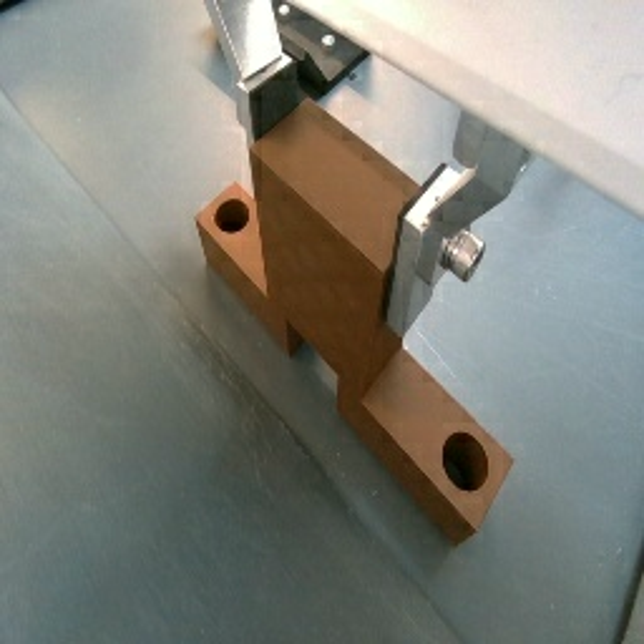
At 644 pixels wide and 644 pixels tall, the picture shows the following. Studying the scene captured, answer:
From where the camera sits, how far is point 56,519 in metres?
0.107

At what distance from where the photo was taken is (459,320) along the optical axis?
22.9 centimetres

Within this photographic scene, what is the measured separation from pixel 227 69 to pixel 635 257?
31.1 cm

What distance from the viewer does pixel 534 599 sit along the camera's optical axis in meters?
0.173

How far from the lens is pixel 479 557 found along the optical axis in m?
0.179

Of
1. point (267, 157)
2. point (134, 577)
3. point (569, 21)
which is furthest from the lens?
point (267, 157)

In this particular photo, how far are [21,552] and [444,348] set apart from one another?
194 mm

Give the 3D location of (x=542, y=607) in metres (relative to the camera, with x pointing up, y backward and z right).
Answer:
(-0.095, -0.172, 0.100)

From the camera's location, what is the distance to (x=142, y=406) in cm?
15.4

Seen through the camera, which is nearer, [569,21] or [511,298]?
[569,21]

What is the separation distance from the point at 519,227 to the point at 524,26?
221 mm

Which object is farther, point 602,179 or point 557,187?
point 557,187

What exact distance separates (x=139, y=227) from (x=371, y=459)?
18.1 cm

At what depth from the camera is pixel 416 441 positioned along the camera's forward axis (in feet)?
0.563

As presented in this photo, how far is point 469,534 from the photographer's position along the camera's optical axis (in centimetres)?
16.3

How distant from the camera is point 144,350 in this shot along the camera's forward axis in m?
0.177

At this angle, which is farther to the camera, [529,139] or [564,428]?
[564,428]

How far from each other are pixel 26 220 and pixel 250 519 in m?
0.161

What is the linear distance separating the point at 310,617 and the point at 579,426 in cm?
16.2

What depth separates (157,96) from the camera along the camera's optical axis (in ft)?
0.997

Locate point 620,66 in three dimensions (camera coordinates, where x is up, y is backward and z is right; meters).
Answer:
(0.027, -0.055, 0.043)

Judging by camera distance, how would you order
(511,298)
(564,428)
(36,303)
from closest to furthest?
1. (36,303)
2. (564,428)
3. (511,298)

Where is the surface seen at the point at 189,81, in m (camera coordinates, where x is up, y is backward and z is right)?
(0.144, -0.312, -0.100)
